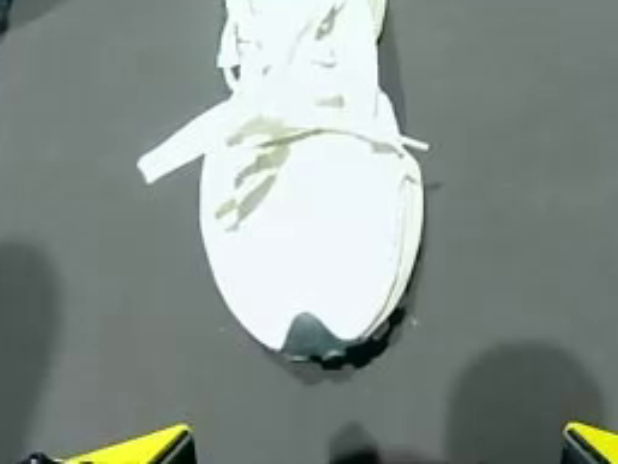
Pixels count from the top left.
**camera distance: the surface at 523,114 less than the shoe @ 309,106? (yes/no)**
No

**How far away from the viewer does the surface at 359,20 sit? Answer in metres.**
Approx. 0.237m

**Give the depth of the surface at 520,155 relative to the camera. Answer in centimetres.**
Approx. 26.1cm

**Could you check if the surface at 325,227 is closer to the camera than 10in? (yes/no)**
Yes

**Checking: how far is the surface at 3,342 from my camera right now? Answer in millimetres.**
Approx. 290mm

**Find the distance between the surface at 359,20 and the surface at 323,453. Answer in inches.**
Approx. 8.2in

